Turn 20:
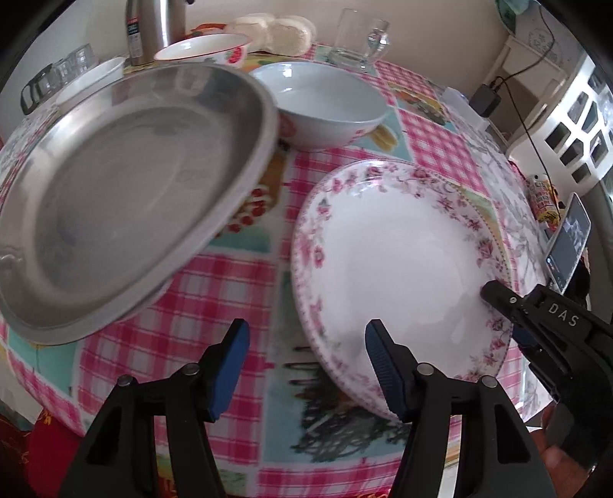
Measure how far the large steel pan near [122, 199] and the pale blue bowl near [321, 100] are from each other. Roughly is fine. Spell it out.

eighteen centimetres

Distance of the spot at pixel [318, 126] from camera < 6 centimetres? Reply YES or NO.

NO

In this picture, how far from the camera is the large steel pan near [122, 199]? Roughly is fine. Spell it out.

eleven centimetres

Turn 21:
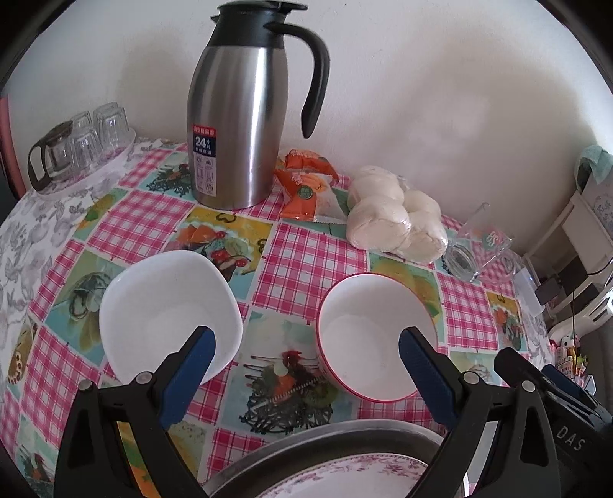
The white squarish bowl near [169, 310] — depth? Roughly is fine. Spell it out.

twenty centimetres

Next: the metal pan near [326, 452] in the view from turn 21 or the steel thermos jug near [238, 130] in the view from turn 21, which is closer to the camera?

the metal pan

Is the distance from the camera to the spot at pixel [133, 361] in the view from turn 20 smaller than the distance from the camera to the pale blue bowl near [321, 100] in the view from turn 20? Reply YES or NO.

YES

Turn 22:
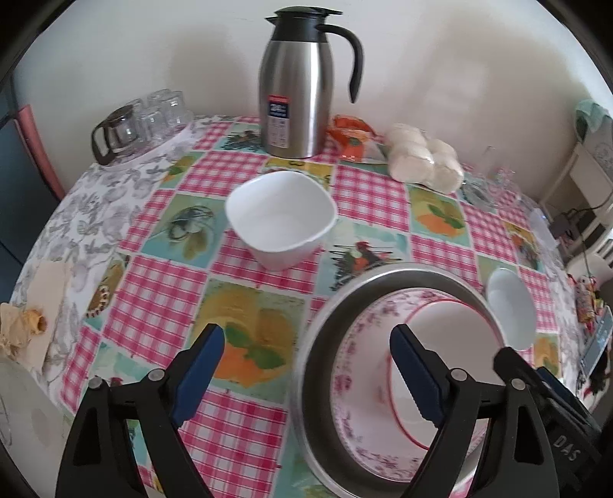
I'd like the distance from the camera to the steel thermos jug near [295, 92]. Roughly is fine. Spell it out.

twenty-nine centimetres

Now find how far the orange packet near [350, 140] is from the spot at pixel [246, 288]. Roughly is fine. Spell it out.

thirty centimetres

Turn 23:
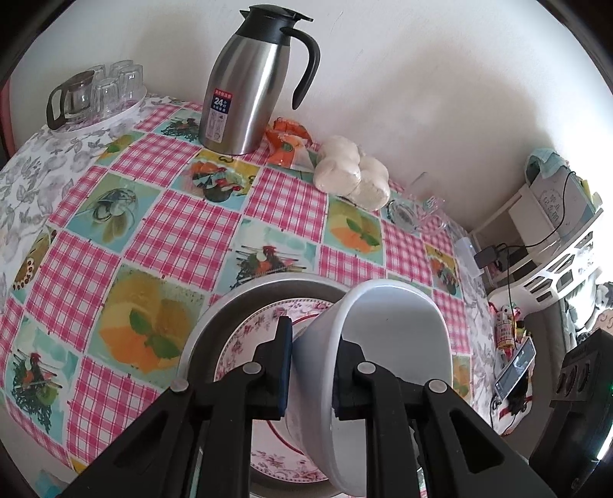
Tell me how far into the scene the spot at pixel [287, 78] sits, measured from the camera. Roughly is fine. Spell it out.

forty-one centimetres

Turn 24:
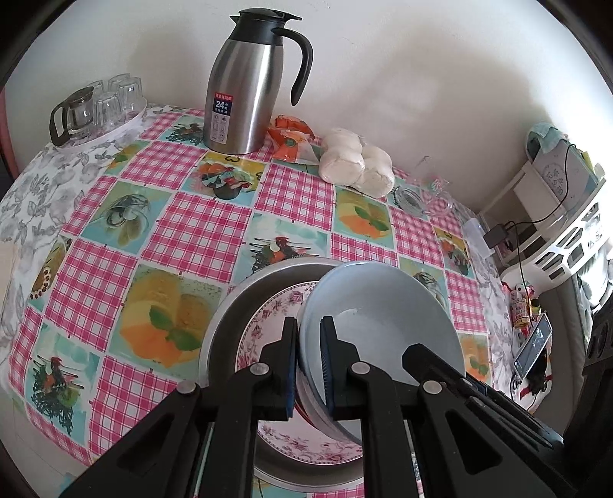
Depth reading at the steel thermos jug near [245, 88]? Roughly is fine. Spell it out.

twenty-nine centimetres

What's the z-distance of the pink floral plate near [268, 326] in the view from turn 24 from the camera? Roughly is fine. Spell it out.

twenty-one centimetres

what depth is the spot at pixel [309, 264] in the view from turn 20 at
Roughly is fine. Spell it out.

thirteen centimetres

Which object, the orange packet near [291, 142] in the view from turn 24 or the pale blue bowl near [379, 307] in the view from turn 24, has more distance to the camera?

the orange packet

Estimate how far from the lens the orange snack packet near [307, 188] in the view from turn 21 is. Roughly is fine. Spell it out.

twenty-nine centimetres

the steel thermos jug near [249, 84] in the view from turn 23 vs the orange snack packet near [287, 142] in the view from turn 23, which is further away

the orange snack packet

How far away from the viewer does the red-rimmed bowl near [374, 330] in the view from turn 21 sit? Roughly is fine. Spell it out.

twenty-three centimetres

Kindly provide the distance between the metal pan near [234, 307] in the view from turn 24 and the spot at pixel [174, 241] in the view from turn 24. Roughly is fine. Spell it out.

fifteen centimetres

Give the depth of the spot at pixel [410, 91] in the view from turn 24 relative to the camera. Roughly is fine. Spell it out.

forty-one centimetres

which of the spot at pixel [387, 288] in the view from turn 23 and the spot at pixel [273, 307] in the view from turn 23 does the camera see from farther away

the spot at pixel [273, 307] in the view from turn 23

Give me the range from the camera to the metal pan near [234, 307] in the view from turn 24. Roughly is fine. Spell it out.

nineteen centimetres

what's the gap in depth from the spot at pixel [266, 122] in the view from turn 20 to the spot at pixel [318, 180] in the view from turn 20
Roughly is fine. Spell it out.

seven centimetres

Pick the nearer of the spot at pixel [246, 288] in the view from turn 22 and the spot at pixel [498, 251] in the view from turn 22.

the spot at pixel [246, 288] in the view from turn 22

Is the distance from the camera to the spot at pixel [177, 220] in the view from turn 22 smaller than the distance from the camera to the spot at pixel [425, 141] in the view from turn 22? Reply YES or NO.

YES

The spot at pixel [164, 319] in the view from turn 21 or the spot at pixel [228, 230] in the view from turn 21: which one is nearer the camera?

the spot at pixel [164, 319] in the view from turn 21

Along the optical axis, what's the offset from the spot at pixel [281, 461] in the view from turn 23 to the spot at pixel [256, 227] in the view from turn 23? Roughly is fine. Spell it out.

seventeen centimetres

